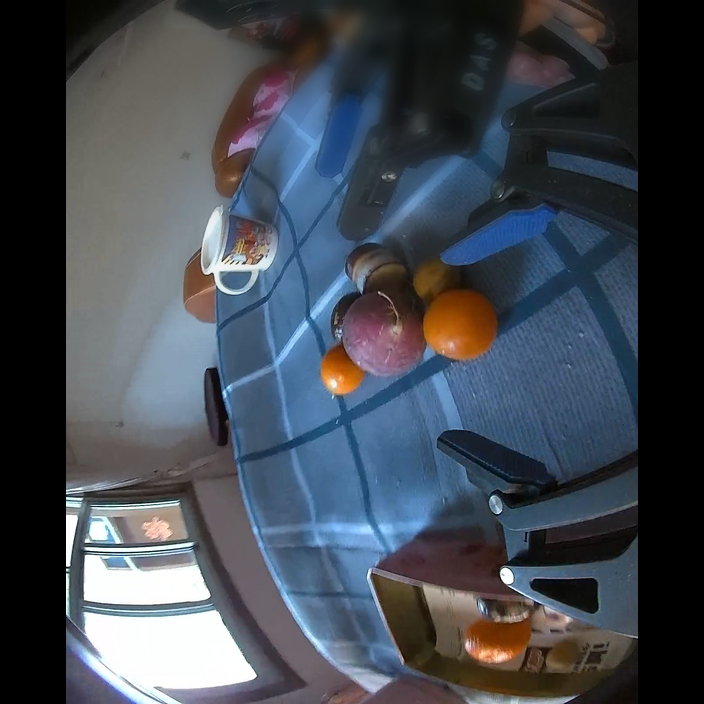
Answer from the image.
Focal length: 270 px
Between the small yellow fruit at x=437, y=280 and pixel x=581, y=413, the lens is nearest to pixel x=581, y=413.
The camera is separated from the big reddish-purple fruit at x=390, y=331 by 14 centimeters.
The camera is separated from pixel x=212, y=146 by 183 centimeters.
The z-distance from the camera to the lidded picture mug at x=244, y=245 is 32 centimeters.
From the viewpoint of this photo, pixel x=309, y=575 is 25 centimeters away.
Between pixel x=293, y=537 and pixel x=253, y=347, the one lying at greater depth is pixel x=253, y=347.
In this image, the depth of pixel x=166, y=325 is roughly 185 centimeters.
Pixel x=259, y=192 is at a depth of 35 centimeters.
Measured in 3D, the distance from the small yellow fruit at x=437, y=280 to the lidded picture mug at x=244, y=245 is 29 centimeters.
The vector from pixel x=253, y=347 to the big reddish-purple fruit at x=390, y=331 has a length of 28 centimeters.
